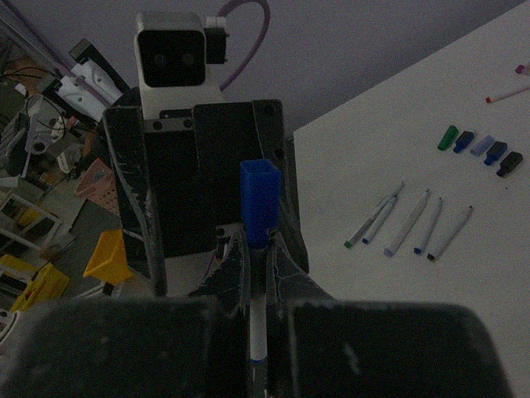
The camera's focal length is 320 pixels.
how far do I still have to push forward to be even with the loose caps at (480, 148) roughly 9.6 inches
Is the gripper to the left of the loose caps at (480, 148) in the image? yes
